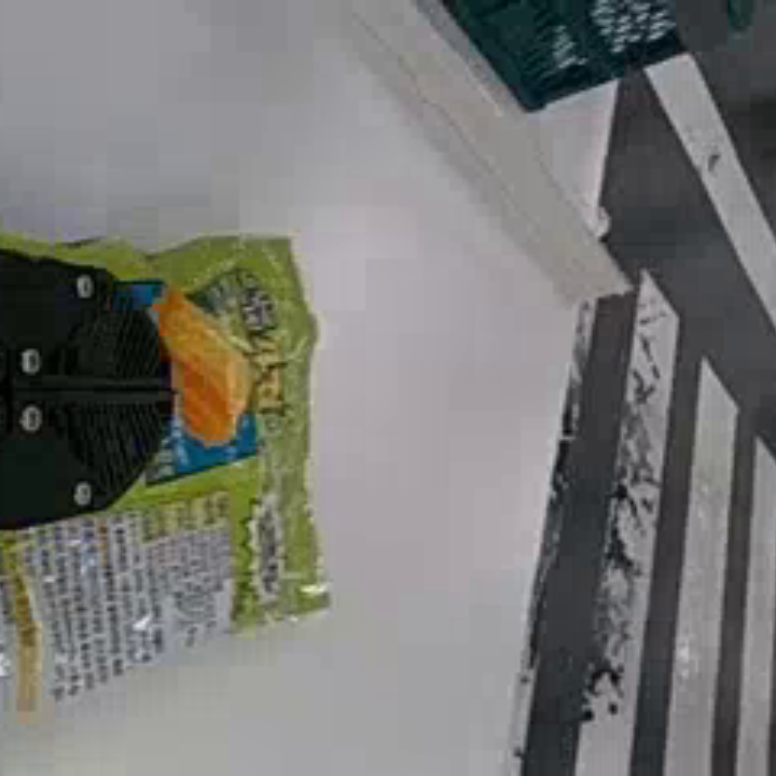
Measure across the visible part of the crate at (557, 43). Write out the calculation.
Real span ≈ 13.1 cm
Opposite edges: (483, 54), (677, 54)
Apparent span = 677 - 483 = 194 px
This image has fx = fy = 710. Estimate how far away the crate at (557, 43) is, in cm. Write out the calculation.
Depth = focal length · real span / apparent span = 710 · 13.1 / 194 = 47.9 cm
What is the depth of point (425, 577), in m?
0.417
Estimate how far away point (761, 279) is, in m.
4.119
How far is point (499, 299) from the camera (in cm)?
50.0
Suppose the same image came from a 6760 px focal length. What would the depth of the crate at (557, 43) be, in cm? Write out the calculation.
Depth = focal length · real span / apparent span = 6760 · 13.1 / 194 = 456.5 cm
